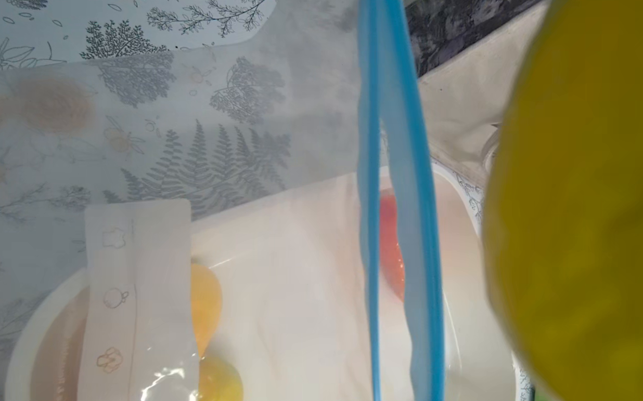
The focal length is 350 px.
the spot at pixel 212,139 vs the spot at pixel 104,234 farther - the spot at pixel 212,139
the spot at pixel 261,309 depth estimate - 293 mm
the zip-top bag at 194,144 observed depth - 312 mm
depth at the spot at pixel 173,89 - 314 mm
